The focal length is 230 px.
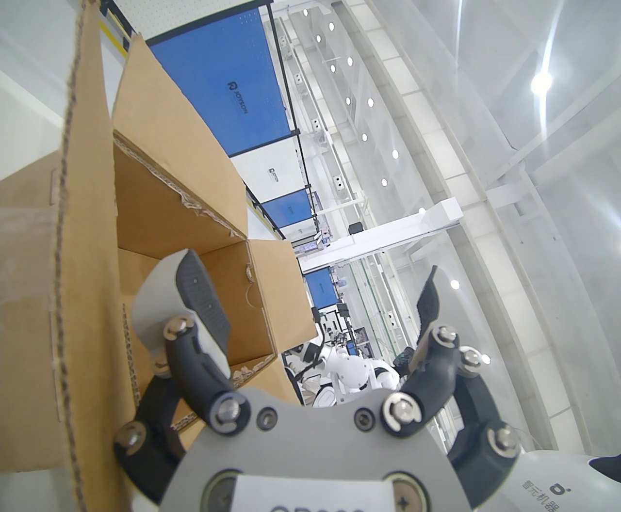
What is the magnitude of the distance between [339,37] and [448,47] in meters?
3.919

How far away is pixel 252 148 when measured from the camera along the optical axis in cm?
290.8

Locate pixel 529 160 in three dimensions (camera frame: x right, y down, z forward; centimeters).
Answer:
(375.2, -168.2, 383.5)

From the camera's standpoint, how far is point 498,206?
4.273 metres

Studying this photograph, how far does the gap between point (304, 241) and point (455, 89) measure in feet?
14.937

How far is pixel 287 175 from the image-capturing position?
11.884ft

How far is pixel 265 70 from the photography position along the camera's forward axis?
205.1 centimetres

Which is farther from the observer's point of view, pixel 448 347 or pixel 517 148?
pixel 517 148

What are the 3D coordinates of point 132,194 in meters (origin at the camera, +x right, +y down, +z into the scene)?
(-0.196, -0.066, 0.238)

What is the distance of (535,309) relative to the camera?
4.206 m

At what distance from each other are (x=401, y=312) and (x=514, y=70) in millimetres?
5927

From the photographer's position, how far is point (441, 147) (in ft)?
15.914

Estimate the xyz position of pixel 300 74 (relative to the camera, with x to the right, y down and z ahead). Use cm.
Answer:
(-50.4, -569.0, 705.0)

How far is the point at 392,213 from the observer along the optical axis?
6.933 meters

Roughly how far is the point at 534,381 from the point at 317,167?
7.287 metres

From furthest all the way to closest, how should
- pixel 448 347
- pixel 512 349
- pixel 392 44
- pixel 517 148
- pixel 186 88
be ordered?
1. pixel 392 44
2. pixel 512 349
3. pixel 517 148
4. pixel 186 88
5. pixel 448 347

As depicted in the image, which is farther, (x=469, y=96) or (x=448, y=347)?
(x=469, y=96)

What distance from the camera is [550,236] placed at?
3.880m

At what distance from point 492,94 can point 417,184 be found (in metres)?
2.192

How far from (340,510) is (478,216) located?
5.563 m

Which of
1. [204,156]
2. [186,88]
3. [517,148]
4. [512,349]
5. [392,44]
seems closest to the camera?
[204,156]

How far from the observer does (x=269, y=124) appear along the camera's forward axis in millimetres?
2630

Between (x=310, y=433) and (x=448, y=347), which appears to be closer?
(x=310, y=433)
